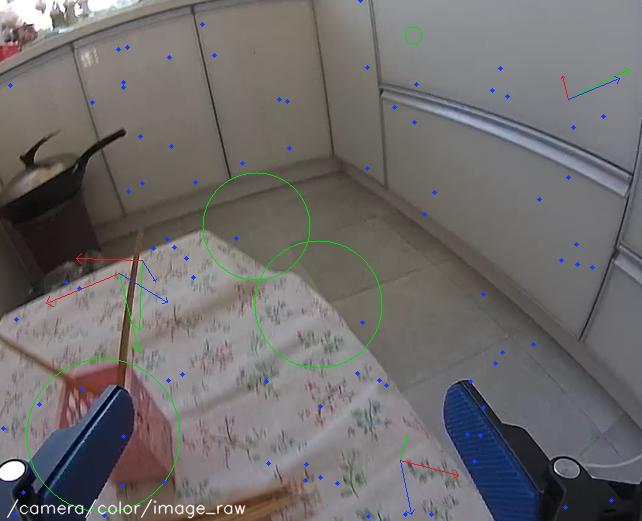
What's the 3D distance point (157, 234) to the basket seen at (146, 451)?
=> ~111.7 cm
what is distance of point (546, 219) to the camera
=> ~60.4 cm
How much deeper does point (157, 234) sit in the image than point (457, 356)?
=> ~55.7 cm
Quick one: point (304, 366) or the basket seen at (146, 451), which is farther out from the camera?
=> Point (304, 366)
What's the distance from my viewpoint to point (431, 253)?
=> ~101.6 cm
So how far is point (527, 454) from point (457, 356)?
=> ~69.7 cm
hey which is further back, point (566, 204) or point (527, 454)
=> Point (566, 204)
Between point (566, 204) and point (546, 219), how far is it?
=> ~5.8 cm
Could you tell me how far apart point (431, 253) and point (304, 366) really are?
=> ~69.8 cm
